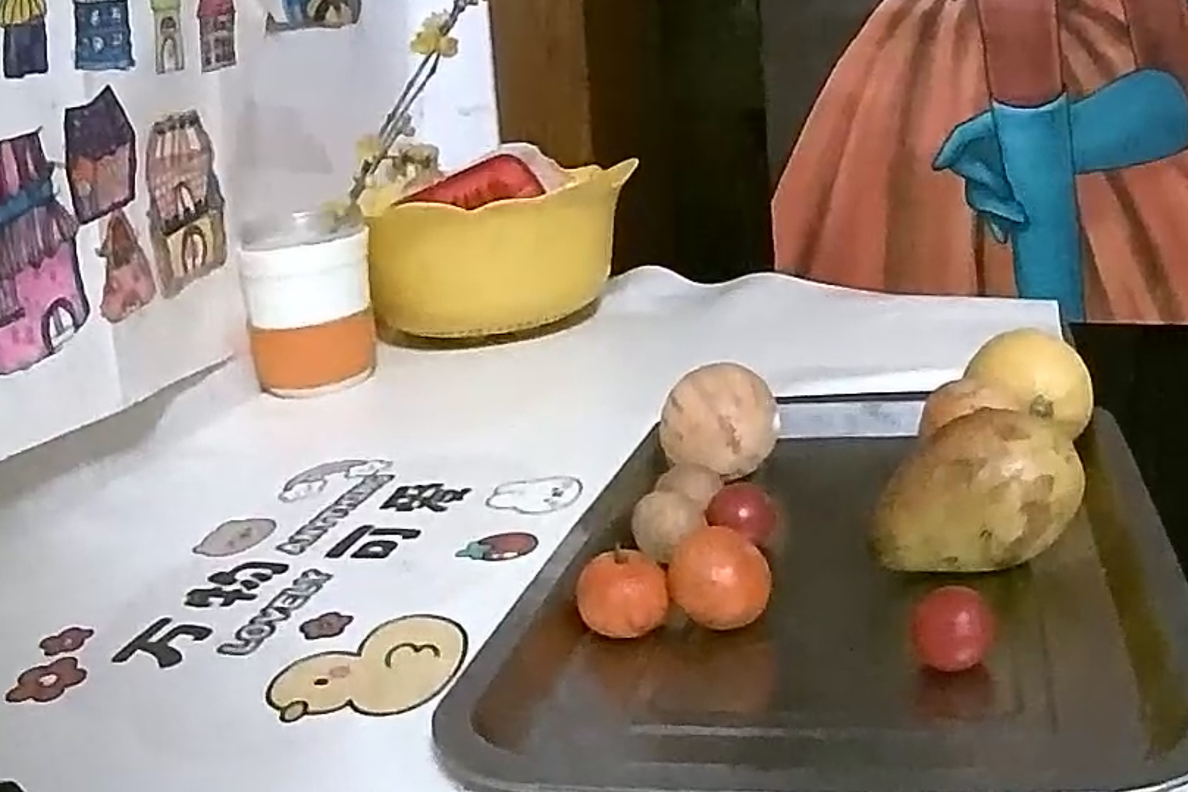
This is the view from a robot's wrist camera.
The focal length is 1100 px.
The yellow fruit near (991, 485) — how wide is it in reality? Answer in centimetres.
roughly 6.5 centimetres

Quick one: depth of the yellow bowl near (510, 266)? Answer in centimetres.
Roughly 66.9 centimetres.

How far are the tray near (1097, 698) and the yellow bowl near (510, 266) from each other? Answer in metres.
Estimated: 0.505 metres.

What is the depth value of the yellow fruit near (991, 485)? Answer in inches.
13.4 inches or so.

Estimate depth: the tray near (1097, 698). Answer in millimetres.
Around 286 millimetres.

